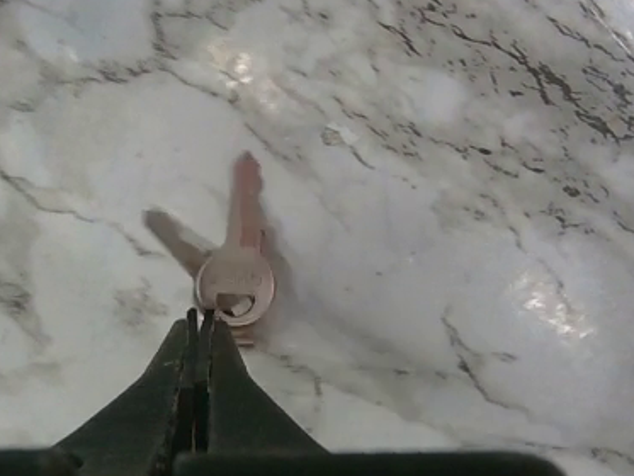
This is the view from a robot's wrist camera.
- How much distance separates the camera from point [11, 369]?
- Approximately 8.0 in.
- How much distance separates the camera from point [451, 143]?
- Approximately 5.8 in.
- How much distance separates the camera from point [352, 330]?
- Approximately 6.7 in.
